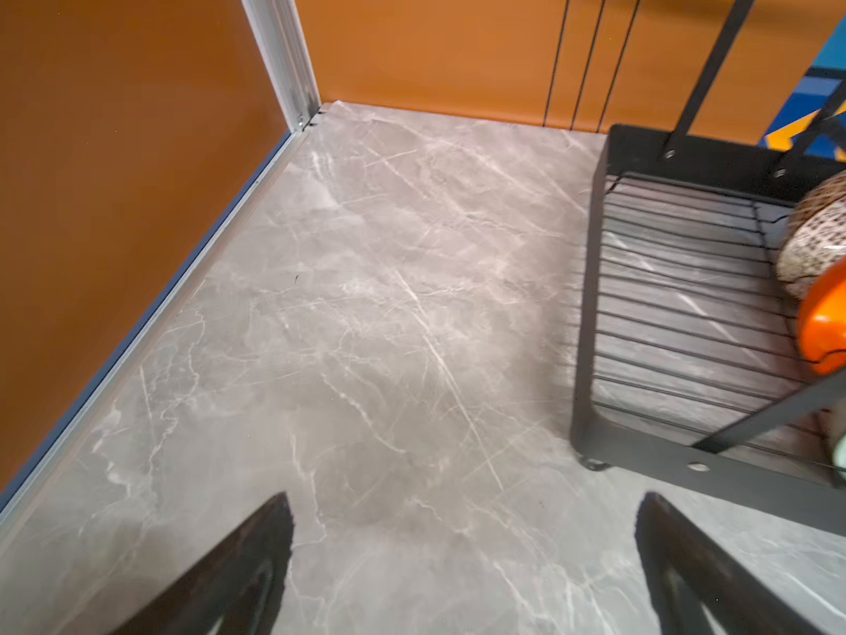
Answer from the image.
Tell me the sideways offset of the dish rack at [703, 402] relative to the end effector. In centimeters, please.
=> 17.3cm to the right, approximately.
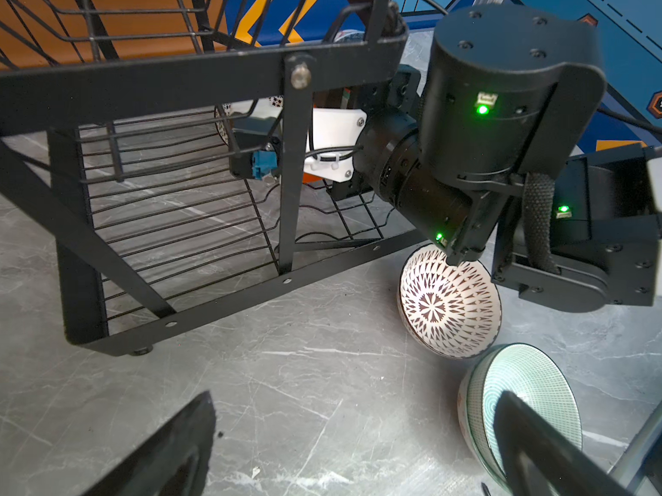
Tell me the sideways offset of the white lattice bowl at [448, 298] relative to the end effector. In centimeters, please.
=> 11.4cm to the right, approximately.
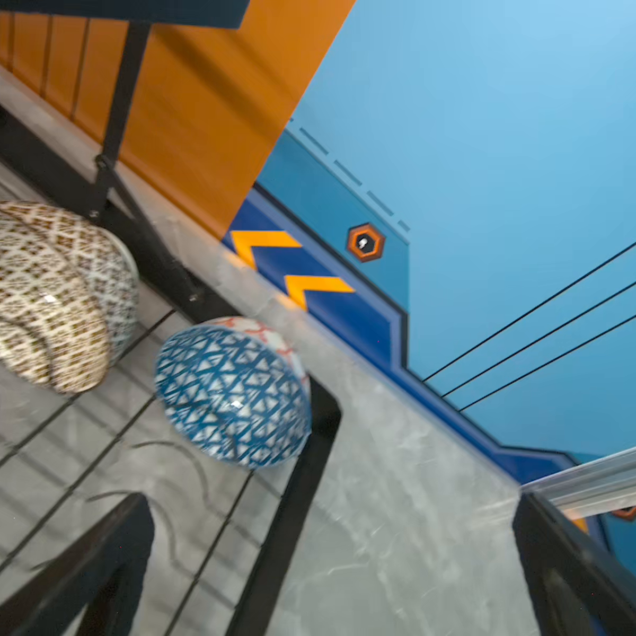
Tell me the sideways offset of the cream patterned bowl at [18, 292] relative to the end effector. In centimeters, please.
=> 21.4cm to the left, approximately.
